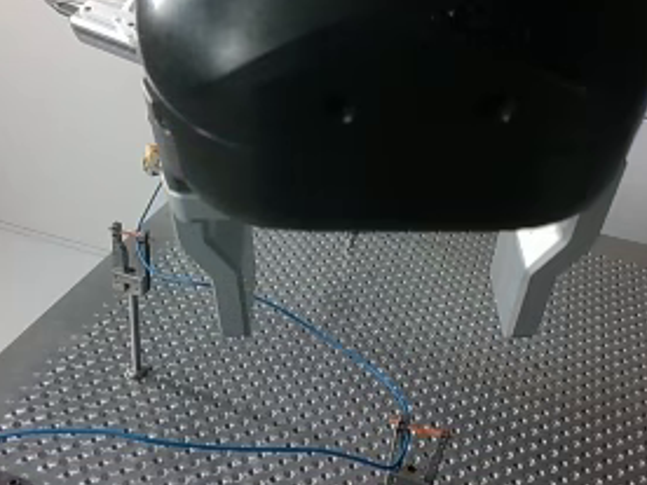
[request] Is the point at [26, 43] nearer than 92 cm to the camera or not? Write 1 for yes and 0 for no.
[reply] 0
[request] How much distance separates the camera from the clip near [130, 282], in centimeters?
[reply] 62.6 cm
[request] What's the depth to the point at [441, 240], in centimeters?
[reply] 97.3 cm
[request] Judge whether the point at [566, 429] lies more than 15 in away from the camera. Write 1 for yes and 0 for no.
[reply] 1
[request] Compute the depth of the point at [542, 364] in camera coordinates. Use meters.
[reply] 0.773 m
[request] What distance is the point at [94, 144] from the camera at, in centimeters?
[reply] 182.9 cm
